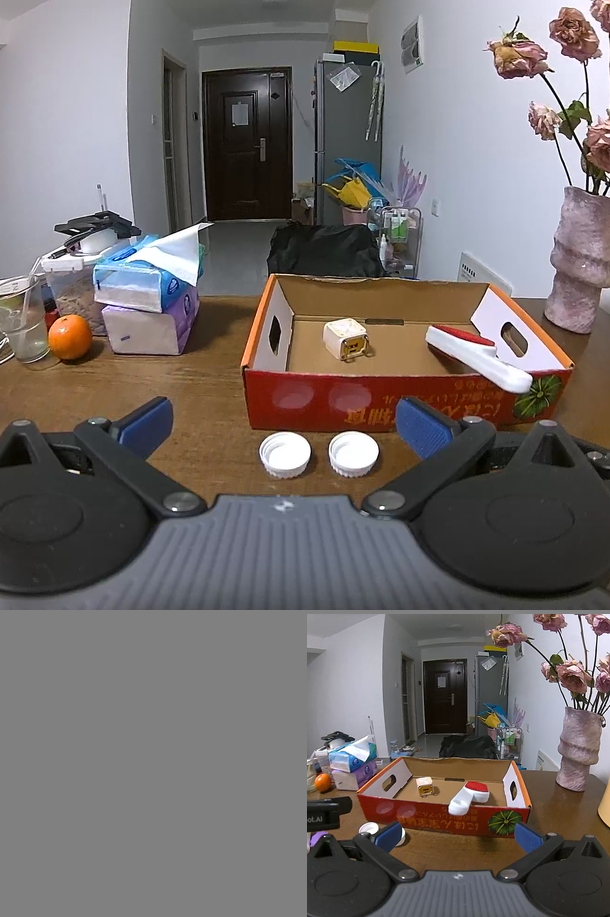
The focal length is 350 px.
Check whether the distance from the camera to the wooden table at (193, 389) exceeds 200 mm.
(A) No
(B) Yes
(B) Yes
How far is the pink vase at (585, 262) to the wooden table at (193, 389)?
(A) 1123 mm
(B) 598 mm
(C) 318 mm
(B) 598 mm
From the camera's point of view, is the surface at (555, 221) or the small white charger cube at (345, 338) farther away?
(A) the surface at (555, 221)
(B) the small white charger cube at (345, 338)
(A) the surface at (555, 221)
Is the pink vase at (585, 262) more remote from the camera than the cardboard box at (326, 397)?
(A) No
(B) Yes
(B) Yes
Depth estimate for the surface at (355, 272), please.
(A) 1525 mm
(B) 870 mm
(A) 1525 mm
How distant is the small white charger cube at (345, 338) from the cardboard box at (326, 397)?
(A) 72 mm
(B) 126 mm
(B) 126 mm
